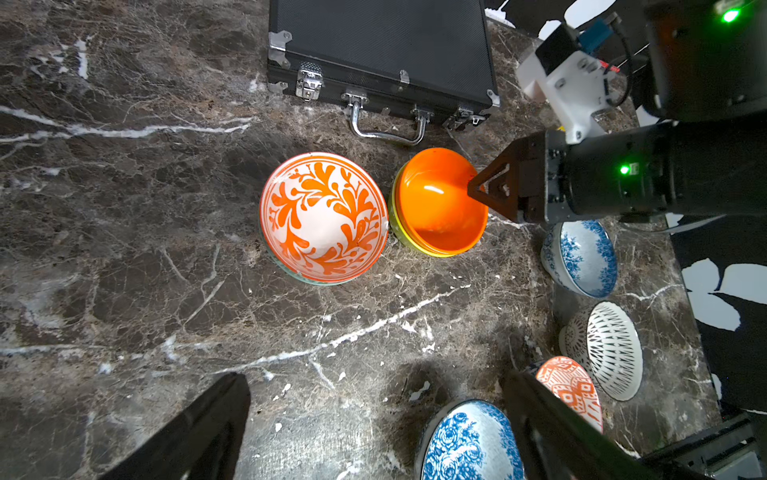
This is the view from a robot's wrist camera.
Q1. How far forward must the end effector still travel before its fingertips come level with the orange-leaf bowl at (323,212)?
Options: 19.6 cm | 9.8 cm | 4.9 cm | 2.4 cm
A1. 19.6 cm

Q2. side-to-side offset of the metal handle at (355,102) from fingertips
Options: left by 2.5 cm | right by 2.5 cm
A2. left by 2.5 cm

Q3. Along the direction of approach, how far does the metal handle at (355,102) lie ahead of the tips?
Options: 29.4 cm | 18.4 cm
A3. 29.4 cm

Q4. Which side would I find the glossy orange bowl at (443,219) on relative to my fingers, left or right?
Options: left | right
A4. right

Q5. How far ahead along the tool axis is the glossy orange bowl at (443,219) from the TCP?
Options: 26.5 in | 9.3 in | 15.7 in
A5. 9.3 in

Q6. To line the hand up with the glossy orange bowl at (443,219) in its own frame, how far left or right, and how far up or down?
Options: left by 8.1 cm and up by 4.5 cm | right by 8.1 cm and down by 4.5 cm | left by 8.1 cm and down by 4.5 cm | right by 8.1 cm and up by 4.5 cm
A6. right by 8.1 cm and down by 4.5 cm

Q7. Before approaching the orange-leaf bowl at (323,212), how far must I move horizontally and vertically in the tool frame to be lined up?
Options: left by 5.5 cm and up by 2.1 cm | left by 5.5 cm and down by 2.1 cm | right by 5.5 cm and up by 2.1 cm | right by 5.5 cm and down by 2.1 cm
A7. left by 5.5 cm and down by 2.1 cm

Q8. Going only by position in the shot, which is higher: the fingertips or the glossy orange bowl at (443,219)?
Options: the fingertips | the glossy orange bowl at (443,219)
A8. the glossy orange bowl at (443,219)

